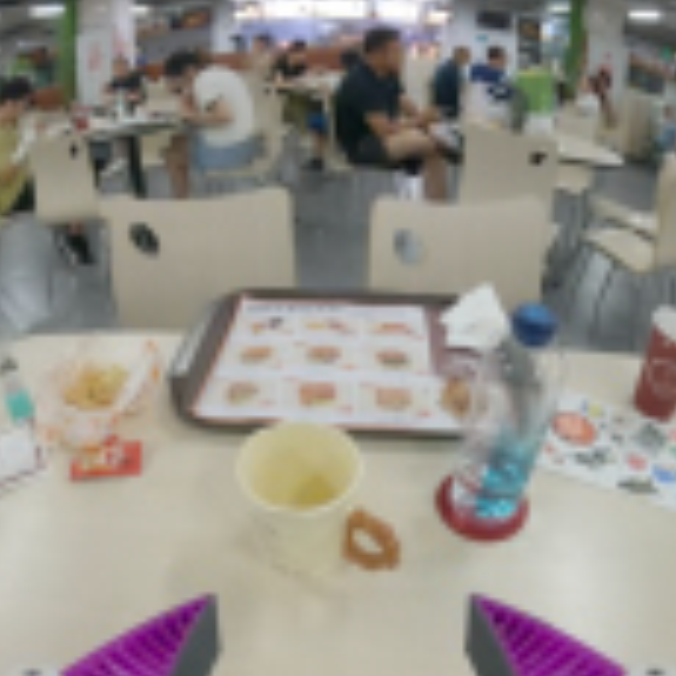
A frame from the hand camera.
- Depth order question: does the surface at (20, 437) come after the surface at (314, 432) going away from the camera?
- Yep.
- What's the distance to the surface at (338, 508) from the camera position? A rough figure will do.
- 0.33 m.
- which is deeper the surface at (467, 467) or the surface at (173, 238)
- The surface at (173, 238).
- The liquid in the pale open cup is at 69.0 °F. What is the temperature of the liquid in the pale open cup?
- 69.0 °F
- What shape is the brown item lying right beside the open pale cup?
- It is a ring with a hole in the middle.
- Estimate depth: the yellow cup at (296, 484). A rough figure will do.
- 0.42 m.
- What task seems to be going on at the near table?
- A gripper seems to be about to handle or clear away the items left from a meal.
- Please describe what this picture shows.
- Two purple gripper fingers point at a pale table holding a tray, a cup, a clear bottle and some food, with people sitting at tables in a busy eating area behind.
